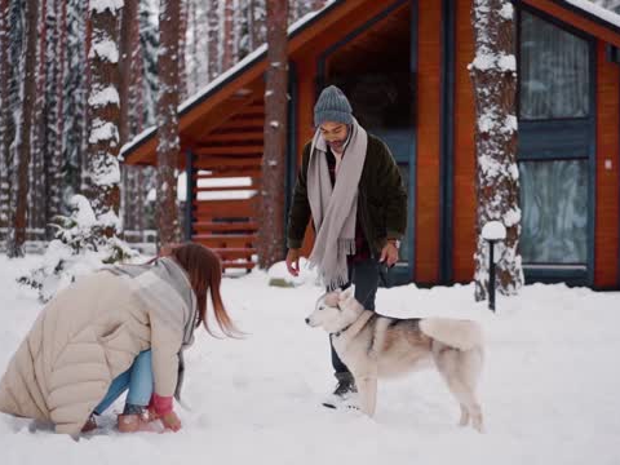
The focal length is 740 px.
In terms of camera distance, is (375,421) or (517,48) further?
(517,48)

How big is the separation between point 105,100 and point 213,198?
7290 millimetres

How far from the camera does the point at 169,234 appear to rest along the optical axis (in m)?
15.3

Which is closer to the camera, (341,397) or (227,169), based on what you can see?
(341,397)

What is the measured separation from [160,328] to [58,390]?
581 mm

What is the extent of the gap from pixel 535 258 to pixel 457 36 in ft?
15.5

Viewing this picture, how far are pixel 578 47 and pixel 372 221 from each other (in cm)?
1129

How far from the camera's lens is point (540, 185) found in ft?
48.1

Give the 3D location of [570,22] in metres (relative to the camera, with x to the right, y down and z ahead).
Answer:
(4.87, -3.92, 13.79)

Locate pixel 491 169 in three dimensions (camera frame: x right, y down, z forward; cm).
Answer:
(244, -84, 995)

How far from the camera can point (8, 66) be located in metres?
26.9

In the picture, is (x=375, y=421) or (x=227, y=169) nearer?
(x=375, y=421)

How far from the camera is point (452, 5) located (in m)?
14.9

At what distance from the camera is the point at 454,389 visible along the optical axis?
4.26 m

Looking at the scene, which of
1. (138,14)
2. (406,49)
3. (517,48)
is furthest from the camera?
(138,14)

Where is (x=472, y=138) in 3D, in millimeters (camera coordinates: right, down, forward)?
(3203, -1850, 14616)

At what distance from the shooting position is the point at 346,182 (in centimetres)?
485

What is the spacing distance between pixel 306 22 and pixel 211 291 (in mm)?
11923

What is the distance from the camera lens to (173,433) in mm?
4040

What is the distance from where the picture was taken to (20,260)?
2354 cm

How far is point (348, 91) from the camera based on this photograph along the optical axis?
15362mm

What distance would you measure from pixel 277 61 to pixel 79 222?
632 cm

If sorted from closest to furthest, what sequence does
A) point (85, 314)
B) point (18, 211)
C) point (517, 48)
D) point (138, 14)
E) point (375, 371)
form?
1. point (85, 314)
2. point (375, 371)
3. point (517, 48)
4. point (18, 211)
5. point (138, 14)
